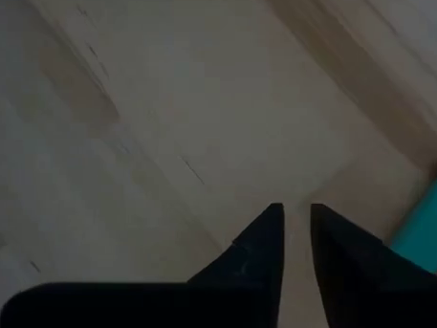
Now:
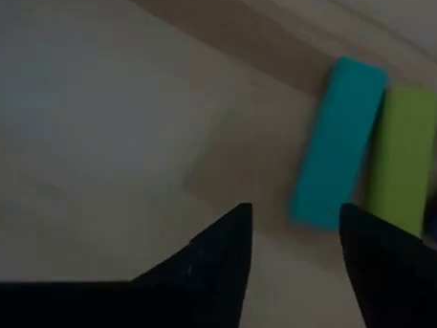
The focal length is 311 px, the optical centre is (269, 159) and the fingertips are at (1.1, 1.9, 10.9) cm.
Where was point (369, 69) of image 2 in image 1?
out of view
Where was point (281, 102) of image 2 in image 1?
[397, 168]
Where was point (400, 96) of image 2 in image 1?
out of view
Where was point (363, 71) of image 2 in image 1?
out of view
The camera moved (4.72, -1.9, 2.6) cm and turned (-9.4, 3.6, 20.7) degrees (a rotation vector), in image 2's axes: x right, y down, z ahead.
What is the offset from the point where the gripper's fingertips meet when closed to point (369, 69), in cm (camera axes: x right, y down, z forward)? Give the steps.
Same point in image 1: out of view, so can't triangulate
Depth by eye ~ 13.2 cm
Right of the camera = (x - centre x) * depth / focal length = (369 - 269) * 13.2 / 311 = 4.2 cm
Down from the camera = (y - centre y) * depth / focal length = (69 - 159) * 13.2 / 311 = -3.8 cm
From the fingertips = (right, down, depth) - fingertips = (4.2, -3.8, 13.2) - (1.1, 1.9, 10.9) = (3.1, -5.7, 2.3) cm
Would closing now pinch that exact spot? no
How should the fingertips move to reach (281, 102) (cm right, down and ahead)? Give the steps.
Same point in image 1: (397, 168)
Lens distortion: small
Without the rotation = (397, 168) rotated by (9.4, -3.6, -20.7) degrees = (363, 76)
Shift in x = 363 - 281 = 82 px
Pixels from centre = 363 - 269 = 94 px
Depth = (focal length * move right - pixels from centre * move ahead) / shift = (311 * 4.72 - 94 * 2.6) / 82 = (1467.92 - 244.4) / 82 = 1223.52 / 82 = 14.9 cm
Right of the camera = (x - centre x) * depth / focal length = (281 - 269) * 14.9 / 311 = 0.6 cm
Down from the camera = (y - centre y) * depth / focal length = (102 - 159) * 14.9 / 311 = -2.7 cm
From the fingertips = (right, down, depth) - fingertips = (0.6, -2.7, 14.9) - (1.1, 1.9, 10.9) = (-0.5, -4.6, 4.0) cm
Would closing now pinch that exact spot? no
